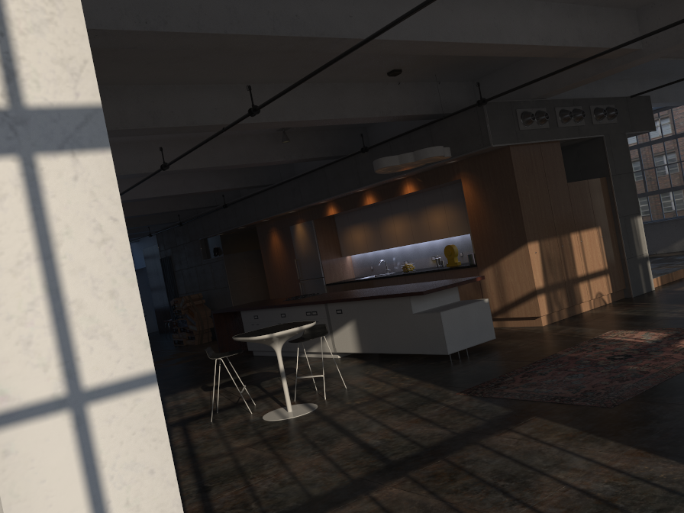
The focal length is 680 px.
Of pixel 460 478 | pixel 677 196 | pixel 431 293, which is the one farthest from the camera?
pixel 677 196

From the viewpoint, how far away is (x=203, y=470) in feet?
19.3

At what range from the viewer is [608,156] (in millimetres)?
11092

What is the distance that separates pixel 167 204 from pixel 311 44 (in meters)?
11.8

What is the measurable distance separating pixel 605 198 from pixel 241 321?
7603mm

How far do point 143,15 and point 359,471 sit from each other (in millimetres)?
3689

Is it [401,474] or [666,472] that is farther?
[401,474]

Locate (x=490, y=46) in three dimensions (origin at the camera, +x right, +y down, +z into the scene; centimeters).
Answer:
(156, -221, 713)

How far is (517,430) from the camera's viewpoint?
5281mm

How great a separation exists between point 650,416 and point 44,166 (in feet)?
15.4

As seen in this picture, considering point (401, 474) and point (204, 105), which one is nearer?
point (401, 474)

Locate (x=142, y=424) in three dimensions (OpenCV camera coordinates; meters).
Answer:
(-0.51, 0.43, 1.74)

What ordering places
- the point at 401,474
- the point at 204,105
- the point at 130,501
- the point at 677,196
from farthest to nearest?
the point at 677,196
the point at 204,105
the point at 401,474
the point at 130,501

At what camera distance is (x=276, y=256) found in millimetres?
15957

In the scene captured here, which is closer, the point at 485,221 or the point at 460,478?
the point at 460,478

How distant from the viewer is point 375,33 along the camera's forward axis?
555 centimetres

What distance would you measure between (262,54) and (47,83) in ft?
20.2

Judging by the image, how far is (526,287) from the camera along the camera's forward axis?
1003cm

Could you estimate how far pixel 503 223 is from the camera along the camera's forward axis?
10.2m

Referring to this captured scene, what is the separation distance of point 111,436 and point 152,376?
0.17m

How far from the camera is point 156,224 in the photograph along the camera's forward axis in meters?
19.8

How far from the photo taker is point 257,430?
6974 millimetres

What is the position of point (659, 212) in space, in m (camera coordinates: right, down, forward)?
(8.43, -1.16, 17.82)
